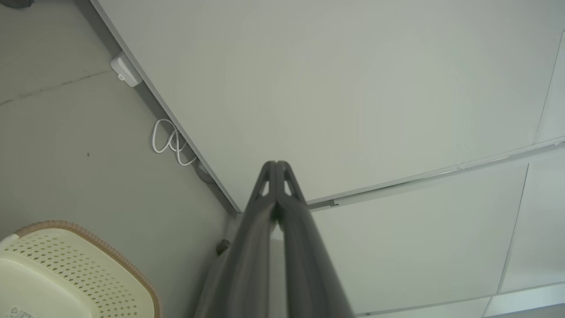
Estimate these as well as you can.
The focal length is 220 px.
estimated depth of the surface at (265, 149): 79.7 centimeters
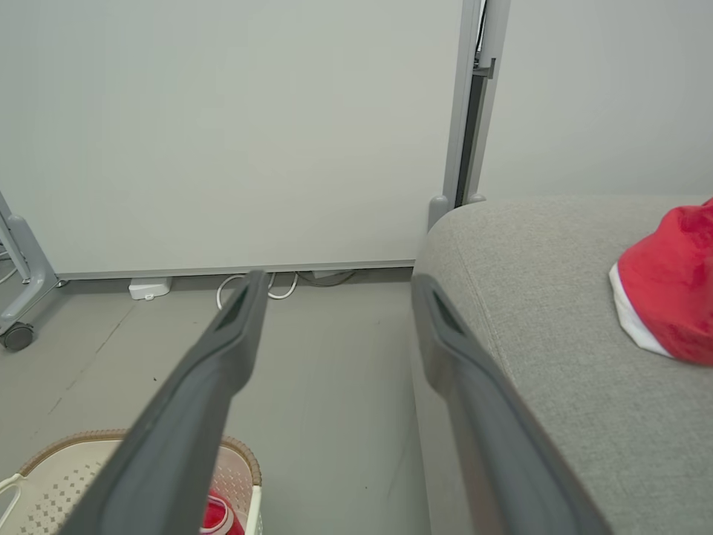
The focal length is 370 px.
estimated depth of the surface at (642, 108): 68.7 centimeters
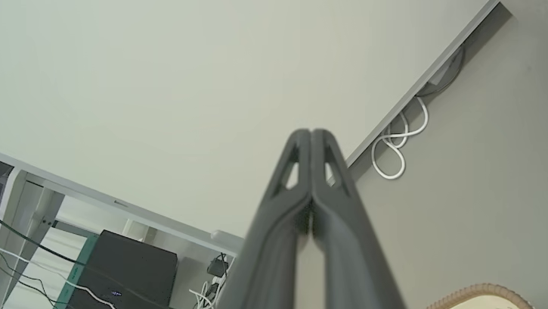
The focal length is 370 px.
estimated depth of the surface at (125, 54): 74.5 centimeters
